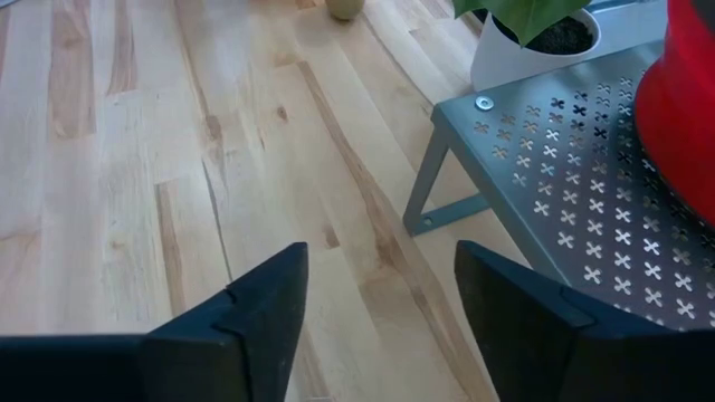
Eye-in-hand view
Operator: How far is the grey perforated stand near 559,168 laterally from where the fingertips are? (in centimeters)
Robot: Best guess: 8.3cm right.
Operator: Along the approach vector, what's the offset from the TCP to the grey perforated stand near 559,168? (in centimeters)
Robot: 6.6cm ahead.
